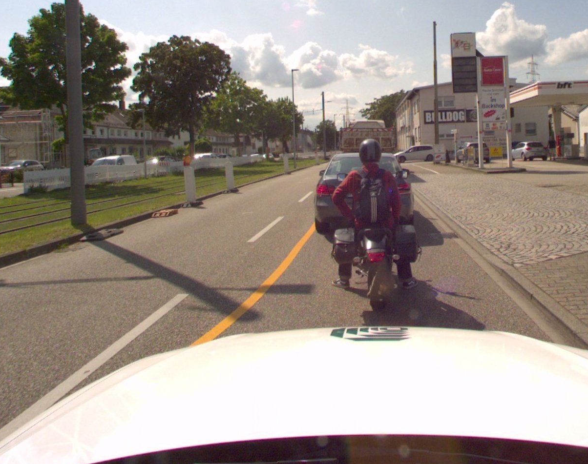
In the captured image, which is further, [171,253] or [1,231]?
[1,231]

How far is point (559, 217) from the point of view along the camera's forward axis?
850 cm

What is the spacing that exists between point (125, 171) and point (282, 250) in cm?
2584

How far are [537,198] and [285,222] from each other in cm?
649

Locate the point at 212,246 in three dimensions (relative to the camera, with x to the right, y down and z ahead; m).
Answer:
(-1.27, 0.19, 8.20)

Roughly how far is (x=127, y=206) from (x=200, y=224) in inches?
233

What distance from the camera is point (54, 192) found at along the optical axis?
23.9 m

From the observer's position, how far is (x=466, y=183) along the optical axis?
1709 cm

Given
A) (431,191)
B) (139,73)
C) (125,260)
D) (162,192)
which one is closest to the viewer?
(125,260)

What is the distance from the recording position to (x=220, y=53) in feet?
134

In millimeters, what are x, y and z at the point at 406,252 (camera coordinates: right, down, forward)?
(1065, 179, 4399)

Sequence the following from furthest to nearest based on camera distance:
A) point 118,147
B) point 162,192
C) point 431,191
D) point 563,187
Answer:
point 118,147, point 162,192, point 431,191, point 563,187

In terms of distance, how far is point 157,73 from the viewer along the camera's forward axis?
39780 mm

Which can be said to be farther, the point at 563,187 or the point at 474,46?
the point at 474,46

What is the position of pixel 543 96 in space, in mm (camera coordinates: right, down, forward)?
(15908, -8320, 27350)

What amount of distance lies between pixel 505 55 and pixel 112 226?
2103cm

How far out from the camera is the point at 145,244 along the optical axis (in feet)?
30.0

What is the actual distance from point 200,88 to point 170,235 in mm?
33265

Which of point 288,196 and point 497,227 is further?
point 288,196

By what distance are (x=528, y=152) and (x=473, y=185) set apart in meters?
20.1

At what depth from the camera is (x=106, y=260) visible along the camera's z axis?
7.79 metres

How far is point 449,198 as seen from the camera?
43.2ft

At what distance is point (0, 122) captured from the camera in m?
50.0
